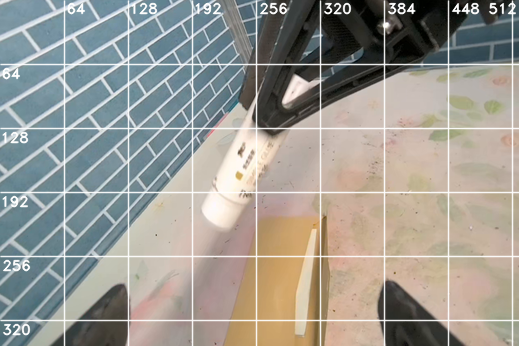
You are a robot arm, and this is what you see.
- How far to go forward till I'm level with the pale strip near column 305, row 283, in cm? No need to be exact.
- 17 cm
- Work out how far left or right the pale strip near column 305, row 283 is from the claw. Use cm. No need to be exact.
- 7 cm right
